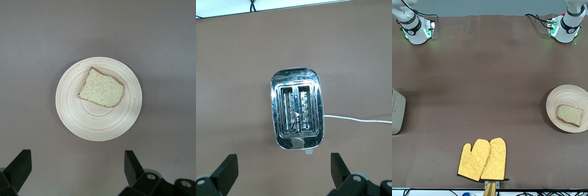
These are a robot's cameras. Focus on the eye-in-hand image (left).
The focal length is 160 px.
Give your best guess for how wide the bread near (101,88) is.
14.1 cm
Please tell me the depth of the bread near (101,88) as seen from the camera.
55.2 cm
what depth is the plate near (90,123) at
59.4 cm
